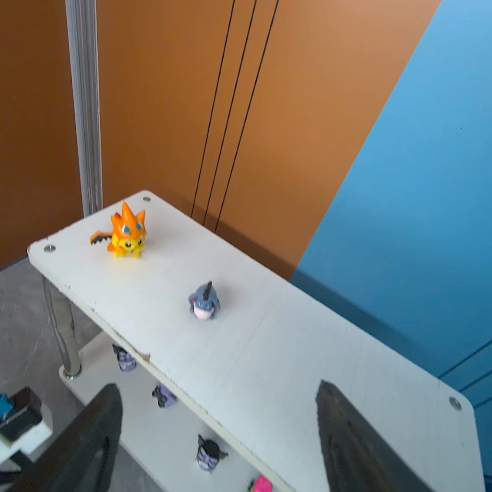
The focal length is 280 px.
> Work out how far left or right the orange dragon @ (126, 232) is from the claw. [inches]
3.8 in to the left to line up with the orange dragon @ (126, 232).
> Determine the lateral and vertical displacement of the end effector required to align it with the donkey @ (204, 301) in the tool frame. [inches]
To center the donkey @ (204, 301) on the tool axis, the gripper moves 0.5 in to the left and 3.9 in down.
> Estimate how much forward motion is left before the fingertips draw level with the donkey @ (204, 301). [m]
Approx. 0.168 m.
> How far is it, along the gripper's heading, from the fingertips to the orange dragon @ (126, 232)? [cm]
21.5 cm more.
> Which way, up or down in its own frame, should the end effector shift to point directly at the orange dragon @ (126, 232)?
In the gripper's own frame, the vertical direction toward the orange dragon @ (126, 232) is down.
